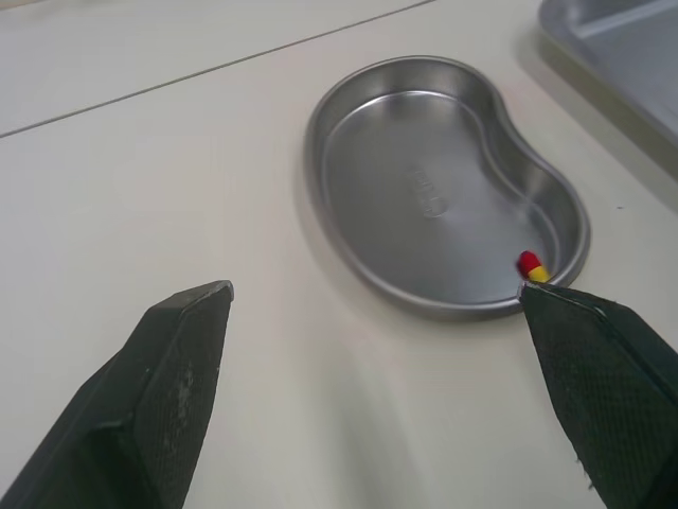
**Question:** How far is the surface at [31, 143] from where the picture was taken in centimetres? No need to be exact.
**Answer:** 29

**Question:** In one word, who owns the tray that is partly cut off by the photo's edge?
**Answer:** Unknown

**Question:** depth of the capsule @ [531, 265]
In centimetres, please. No need to be exact.
**Answer:** 19

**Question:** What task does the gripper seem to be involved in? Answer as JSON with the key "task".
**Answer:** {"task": "picking up a small capsule from a curved metal dish, or placing it there"}

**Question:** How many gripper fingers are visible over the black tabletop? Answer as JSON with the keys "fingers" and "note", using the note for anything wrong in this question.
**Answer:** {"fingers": 2, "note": "The tabletop is off-white, not black."}

